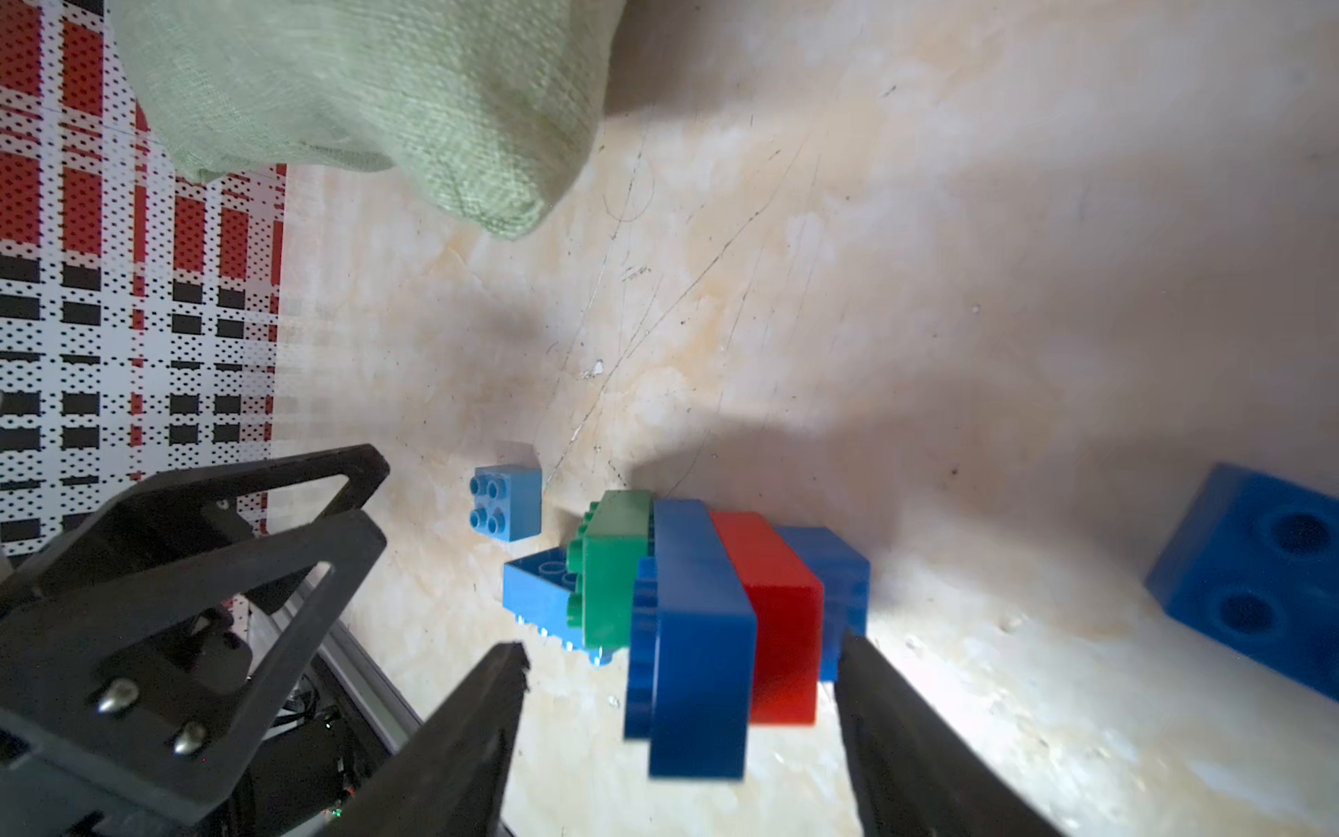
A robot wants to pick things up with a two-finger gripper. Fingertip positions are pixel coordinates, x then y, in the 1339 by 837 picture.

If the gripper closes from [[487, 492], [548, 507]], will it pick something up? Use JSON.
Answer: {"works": true}

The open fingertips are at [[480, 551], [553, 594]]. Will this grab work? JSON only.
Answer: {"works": false, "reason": "misses"}

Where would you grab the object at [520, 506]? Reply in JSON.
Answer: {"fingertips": [[510, 560], [523, 435]]}

